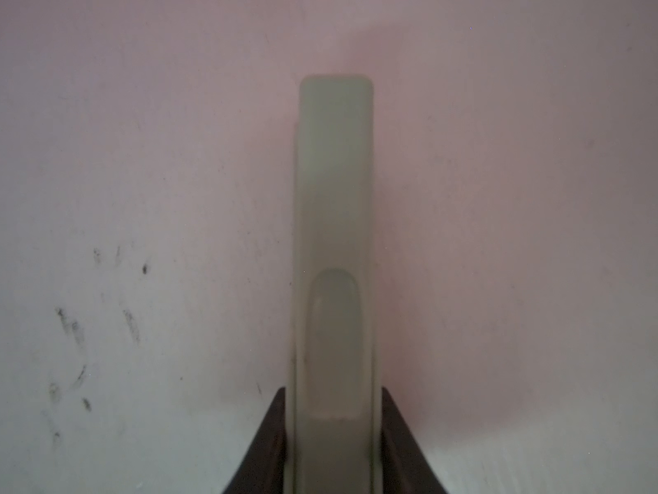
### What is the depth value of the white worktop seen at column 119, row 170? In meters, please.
0.113 m

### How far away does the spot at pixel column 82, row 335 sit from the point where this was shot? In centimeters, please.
10.9 cm

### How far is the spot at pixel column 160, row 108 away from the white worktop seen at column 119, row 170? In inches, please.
1.1 in

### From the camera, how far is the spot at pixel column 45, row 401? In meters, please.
0.108 m

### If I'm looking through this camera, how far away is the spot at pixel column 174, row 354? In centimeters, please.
10.5 cm

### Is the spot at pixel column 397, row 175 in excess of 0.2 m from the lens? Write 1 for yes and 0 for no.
0

